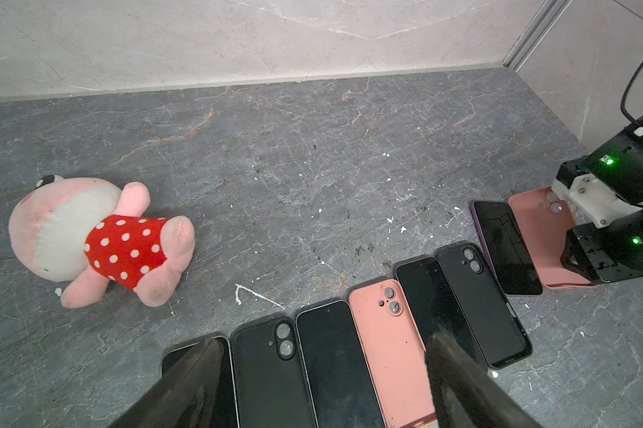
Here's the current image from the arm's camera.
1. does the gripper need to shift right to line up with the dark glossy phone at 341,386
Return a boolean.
True
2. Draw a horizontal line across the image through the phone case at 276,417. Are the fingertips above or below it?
Above
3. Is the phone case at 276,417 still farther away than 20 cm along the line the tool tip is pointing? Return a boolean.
False
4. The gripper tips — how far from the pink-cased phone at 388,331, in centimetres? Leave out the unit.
26.7
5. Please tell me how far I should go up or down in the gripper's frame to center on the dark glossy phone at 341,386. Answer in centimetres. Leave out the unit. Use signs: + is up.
-21.4
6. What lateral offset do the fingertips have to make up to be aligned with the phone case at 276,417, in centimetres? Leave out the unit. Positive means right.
-5.0
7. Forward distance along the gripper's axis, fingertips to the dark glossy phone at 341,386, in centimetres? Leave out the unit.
11.5
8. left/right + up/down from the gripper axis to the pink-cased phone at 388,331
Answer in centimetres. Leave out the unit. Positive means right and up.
(8.1, -19.2)
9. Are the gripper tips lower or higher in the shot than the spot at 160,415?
Higher
